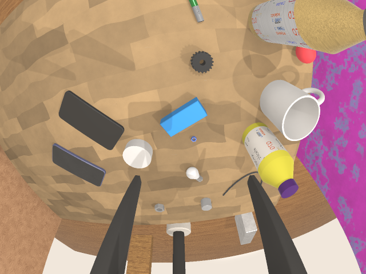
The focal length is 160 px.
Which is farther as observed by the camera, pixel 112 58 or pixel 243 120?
pixel 243 120

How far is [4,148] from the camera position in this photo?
32.8 centimetres

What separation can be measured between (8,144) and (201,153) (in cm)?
62.2

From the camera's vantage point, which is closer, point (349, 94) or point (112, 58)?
point (112, 58)

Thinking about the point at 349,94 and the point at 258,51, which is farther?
the point at 349,94

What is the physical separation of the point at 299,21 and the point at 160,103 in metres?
0.239

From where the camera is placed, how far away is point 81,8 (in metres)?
0.173

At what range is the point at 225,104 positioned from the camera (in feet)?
0.922

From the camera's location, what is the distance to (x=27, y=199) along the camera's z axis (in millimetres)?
404

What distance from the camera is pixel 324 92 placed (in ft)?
1.358

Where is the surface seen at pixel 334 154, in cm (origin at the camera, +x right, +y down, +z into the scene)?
(54.2, 6.2, 40.0)

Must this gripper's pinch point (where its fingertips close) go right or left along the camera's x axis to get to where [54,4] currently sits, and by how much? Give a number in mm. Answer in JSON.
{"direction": "left", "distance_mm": 240}

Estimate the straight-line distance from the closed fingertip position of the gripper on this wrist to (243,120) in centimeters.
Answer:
19.9

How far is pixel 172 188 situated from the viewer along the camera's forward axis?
0.403 m

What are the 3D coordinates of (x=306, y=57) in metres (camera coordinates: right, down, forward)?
(0.206, -0.133, 0.193)

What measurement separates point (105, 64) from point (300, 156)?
0.835 metres

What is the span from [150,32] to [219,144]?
9.67 inches

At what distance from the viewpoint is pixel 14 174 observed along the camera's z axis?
1.214 ft

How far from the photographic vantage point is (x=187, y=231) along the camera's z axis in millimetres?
520

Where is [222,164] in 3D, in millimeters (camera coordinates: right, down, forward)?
(91, 63, 361)

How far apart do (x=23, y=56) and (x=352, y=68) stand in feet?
2.737

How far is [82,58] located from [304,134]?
40.2 centimetres

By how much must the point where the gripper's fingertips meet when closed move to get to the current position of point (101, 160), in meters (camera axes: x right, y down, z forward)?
(-0.204, 0.016, 0.203)

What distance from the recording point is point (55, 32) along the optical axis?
0.187 m
